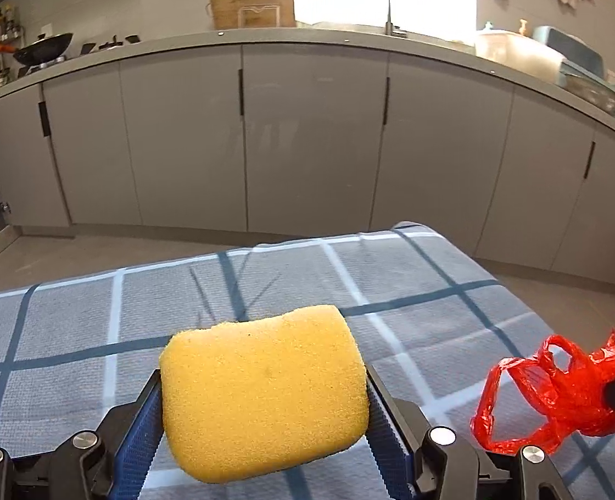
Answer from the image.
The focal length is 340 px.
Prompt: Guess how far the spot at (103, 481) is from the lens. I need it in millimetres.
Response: about 51 millimetres

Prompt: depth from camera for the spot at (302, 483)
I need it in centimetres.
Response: about 15.5 centimetres

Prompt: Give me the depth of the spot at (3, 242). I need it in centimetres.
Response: about 119.9 centimetres

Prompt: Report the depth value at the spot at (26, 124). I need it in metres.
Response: about 0.966 metres

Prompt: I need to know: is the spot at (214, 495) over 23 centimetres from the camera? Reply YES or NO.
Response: NO

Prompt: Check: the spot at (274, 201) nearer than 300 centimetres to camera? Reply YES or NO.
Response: YES

